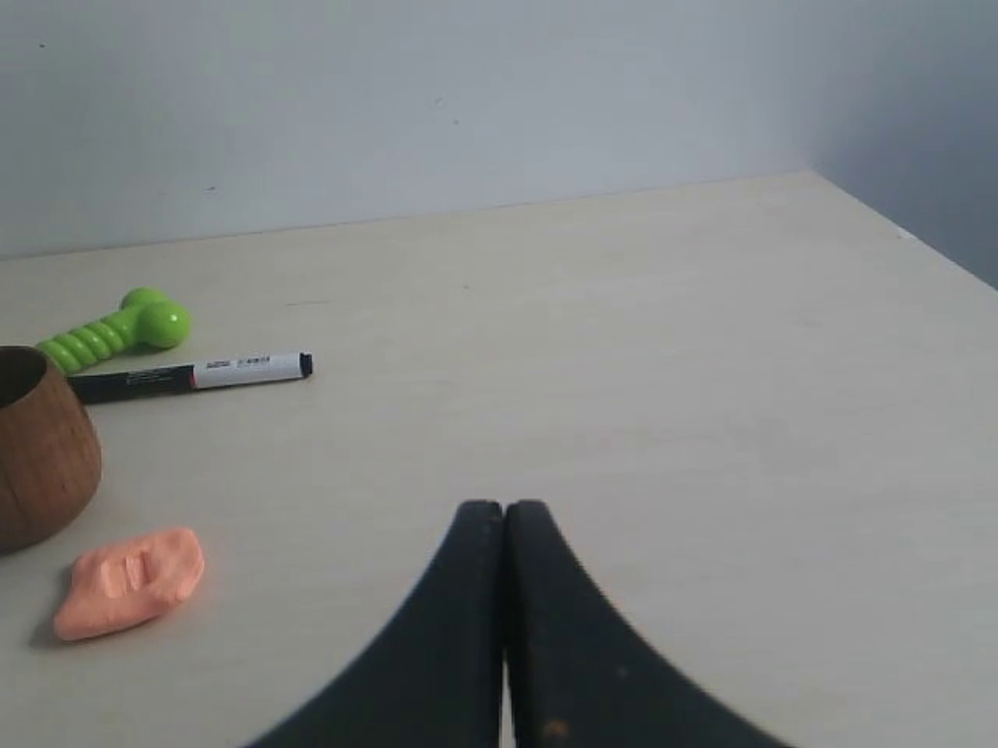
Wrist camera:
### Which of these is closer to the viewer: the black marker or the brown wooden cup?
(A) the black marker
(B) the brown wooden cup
(B) the brown wooden cup

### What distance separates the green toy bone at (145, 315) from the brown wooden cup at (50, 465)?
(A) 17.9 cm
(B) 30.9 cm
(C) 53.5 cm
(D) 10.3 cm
(A) 17.9 cm

